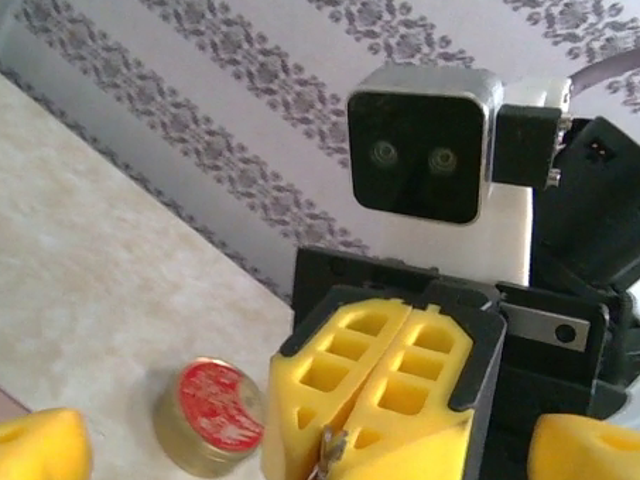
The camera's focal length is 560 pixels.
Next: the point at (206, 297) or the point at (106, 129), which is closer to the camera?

the point at (206, 297)

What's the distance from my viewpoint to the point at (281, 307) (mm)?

721 mm

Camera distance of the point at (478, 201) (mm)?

165 mm

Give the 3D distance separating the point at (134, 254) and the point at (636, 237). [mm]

515 mm

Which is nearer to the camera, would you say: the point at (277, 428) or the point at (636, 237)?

the point at (277, 428)

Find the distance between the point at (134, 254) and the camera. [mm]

615 mm

